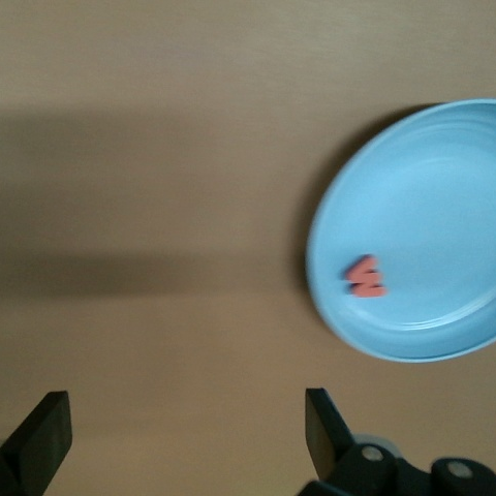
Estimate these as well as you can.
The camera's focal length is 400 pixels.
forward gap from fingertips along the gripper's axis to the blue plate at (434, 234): 13.9 cm
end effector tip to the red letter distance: 18.9 cm
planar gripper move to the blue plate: right: 17.6 cm / up: 5.6 cm
